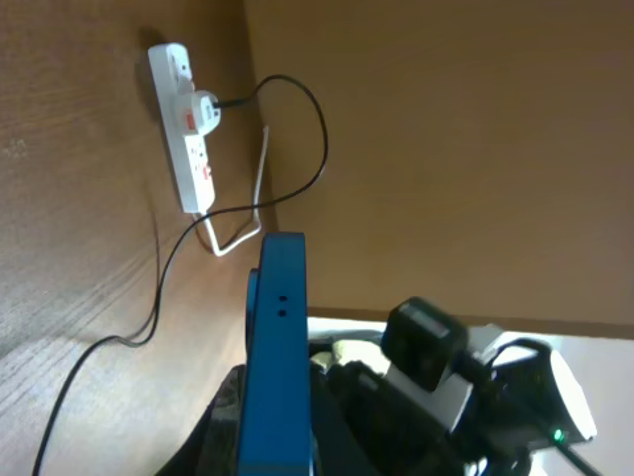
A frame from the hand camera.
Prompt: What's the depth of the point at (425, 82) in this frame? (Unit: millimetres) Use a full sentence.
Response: From the viewpoint of this photo, the point at (425, 82) is 801 mm away.

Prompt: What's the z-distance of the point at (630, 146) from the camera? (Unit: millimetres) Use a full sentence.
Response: From the look of it, the point at (630, 146) is 777 mm from the camera.

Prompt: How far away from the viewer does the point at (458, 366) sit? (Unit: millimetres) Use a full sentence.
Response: From where the picture was taken, the point at (458, 366) is about 266 mm away.

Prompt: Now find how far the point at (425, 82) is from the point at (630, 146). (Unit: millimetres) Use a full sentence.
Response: A straight line from the point at (630, 146) to the point at (425, 82) would be 364 mm long.

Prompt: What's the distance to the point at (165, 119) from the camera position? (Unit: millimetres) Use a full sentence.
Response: The distance from the camera to the point at (165, 119) is 504 mm.

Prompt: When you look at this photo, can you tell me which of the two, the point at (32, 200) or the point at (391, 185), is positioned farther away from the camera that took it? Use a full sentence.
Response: Of the point at (32, 200) and the point at (391, 185), the camera is farther from the point at (391, 185).

